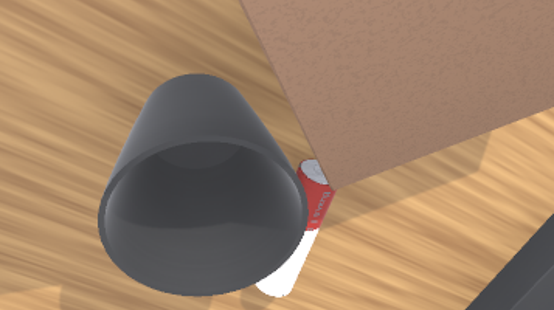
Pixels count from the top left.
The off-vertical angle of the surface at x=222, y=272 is 9 deg.
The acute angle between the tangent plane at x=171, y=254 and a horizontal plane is 80 deg.
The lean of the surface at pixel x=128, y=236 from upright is 10 deg.
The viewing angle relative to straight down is 36 deg.
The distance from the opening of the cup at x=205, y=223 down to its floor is 4.4 centimetres.
